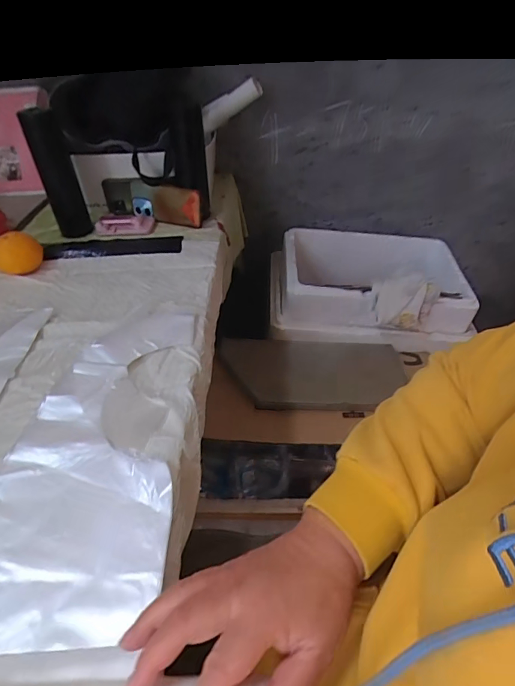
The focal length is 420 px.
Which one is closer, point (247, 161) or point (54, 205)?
point (54, 205)

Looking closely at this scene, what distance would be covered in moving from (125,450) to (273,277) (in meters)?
0.634

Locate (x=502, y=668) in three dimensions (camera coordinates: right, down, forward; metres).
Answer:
(0.101, 0.135, 0.174)

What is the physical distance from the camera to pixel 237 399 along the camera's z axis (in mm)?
792

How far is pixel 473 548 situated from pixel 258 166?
0.837 m

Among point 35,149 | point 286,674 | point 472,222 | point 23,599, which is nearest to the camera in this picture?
point 286,674

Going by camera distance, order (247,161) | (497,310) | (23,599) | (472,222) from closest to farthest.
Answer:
(23,599) < (247,161) < (472,222) < (497,310)

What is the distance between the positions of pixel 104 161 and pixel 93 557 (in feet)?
2.191

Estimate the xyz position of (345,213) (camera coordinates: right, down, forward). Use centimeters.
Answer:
(22.9, -33.7, 109.5)

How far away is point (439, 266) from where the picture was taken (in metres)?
0.953

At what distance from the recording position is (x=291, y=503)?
803mm

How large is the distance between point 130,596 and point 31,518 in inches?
5.02

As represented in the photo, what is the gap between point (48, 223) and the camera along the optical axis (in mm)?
804

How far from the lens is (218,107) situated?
2.367 feet

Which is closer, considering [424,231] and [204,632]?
[204,632]

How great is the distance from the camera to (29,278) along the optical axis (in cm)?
69.1

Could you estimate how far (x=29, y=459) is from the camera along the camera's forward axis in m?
0.438

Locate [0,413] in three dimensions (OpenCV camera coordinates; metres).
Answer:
(-0.302, 0.083, 0.494)

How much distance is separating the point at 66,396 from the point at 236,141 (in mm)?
565

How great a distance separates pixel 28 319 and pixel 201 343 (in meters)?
0.264

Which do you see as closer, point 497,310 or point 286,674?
point 286,674

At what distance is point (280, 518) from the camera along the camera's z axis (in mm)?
803

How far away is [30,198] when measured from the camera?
0.916m
